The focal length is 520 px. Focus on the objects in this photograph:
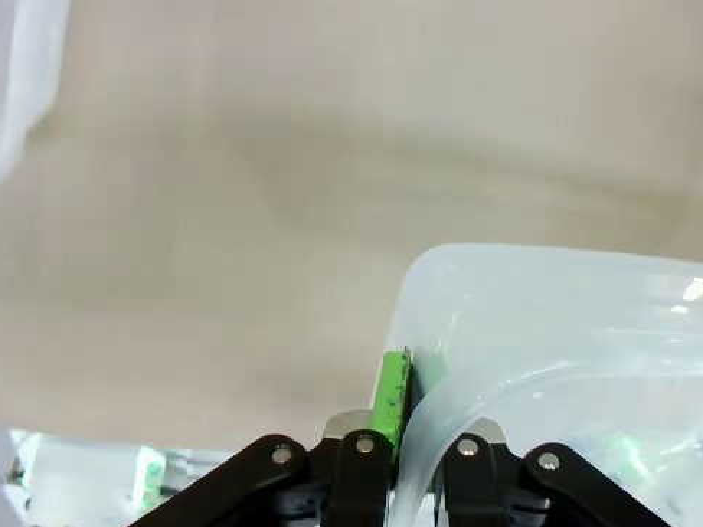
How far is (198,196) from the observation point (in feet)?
1.08

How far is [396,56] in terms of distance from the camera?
12.16 inches

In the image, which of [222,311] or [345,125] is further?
[222,311]

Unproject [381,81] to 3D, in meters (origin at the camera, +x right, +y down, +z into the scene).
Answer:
(0.018, -0.114, 0.314)

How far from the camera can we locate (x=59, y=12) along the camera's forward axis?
0.868 ft

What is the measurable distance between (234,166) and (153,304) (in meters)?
0.12

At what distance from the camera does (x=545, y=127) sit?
1.118 ft

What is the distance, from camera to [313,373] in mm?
401

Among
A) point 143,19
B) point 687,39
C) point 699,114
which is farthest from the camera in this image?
point 699,114

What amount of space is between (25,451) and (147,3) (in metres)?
0.55

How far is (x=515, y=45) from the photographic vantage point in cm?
31.3

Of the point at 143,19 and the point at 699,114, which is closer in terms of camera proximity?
the point at 143,19

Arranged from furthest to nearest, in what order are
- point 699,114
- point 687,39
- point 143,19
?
1. point 699,114
2. point 687,39
3. point 143,19

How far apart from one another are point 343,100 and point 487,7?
4.41 inches

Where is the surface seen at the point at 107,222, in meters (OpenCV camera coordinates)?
(-0.165, -0.027, 0.327)

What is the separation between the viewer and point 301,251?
0.36 meters

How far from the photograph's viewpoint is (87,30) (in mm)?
273

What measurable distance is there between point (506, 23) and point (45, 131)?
0.31 m

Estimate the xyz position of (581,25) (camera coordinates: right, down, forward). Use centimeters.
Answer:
(15.7, -16.6, 31.1)

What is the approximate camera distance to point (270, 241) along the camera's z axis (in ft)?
1.15

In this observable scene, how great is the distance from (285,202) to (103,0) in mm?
179

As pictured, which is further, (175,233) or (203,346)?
(203,346)

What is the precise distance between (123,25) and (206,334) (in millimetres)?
222
